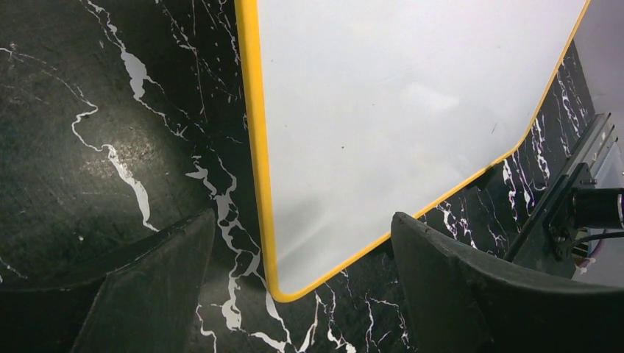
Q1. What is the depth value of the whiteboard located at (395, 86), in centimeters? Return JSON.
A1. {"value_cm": 16.8}

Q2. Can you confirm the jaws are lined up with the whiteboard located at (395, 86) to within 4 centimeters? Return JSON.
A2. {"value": false}

